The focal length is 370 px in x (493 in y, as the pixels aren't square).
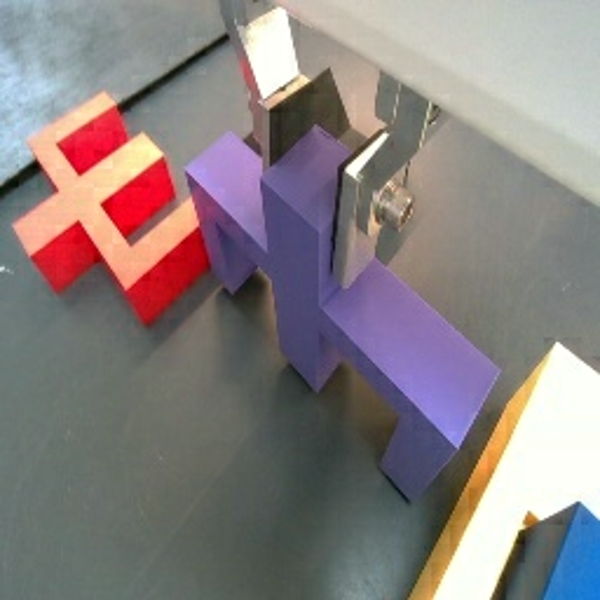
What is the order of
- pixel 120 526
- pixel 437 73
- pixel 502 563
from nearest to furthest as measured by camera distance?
pixel 437 73
pixel 502 563
pixel 120 526

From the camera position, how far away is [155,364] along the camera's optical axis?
22.3cm

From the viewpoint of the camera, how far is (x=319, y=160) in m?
0.14

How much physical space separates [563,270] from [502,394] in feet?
0.29

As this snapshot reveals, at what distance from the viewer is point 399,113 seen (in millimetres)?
102

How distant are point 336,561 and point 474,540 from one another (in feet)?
0.23

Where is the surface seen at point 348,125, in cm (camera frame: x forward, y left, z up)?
(30.5, -4.6, 11.1)

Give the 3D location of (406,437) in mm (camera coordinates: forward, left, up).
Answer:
(156, -49, -43)

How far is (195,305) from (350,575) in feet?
0.49

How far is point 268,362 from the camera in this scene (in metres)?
0.22

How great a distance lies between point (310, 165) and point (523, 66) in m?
0.10

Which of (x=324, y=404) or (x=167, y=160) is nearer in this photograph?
(x=324, y=404)

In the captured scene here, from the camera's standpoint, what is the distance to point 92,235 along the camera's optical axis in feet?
0.76

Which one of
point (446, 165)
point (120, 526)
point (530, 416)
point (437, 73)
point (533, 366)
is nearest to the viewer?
point (437, 73)

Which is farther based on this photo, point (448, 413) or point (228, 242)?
point (228, 242)

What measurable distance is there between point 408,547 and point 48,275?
248 mm

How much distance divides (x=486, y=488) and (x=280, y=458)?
10.0cm

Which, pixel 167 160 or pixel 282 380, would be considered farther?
pixel 167 160

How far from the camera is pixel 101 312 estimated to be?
241mm

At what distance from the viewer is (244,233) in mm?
182

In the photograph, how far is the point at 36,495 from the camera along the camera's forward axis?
0.629 feet

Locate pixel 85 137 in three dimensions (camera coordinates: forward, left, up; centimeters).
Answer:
(29.0, 16.5, 9.9)

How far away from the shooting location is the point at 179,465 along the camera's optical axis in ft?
0.64
